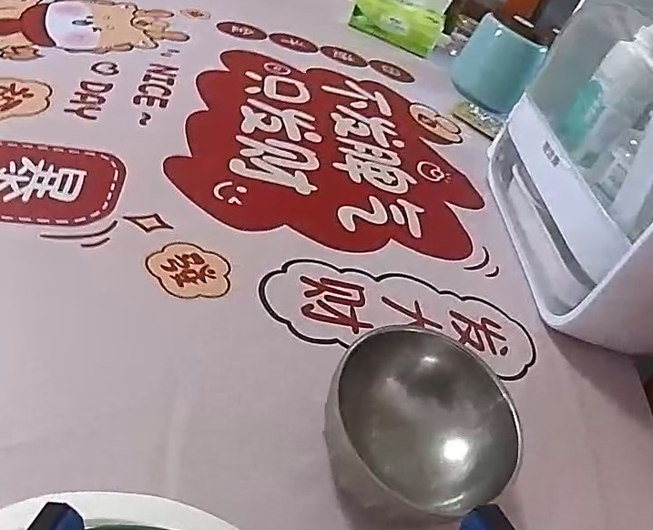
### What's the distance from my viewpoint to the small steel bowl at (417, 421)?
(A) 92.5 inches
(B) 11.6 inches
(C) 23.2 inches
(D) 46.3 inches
B

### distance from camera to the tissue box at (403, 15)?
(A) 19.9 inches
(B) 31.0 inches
B

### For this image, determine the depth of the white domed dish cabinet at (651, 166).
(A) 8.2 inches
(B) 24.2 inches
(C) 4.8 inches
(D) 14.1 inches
D

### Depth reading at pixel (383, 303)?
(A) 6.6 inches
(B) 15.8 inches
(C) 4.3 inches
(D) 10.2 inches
B

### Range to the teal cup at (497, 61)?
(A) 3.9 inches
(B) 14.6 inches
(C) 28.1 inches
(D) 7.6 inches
C

